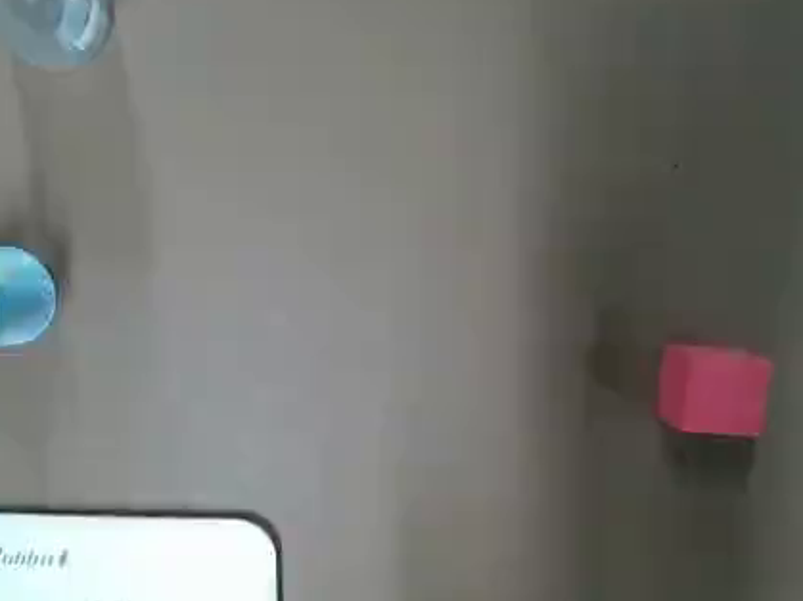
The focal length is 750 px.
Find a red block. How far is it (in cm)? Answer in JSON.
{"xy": [711, 389], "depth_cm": 55.7}
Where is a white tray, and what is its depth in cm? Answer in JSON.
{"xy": [18, 577], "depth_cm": 66.7}
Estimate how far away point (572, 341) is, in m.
0.62
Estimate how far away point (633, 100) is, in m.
0.58
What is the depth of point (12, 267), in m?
0.57
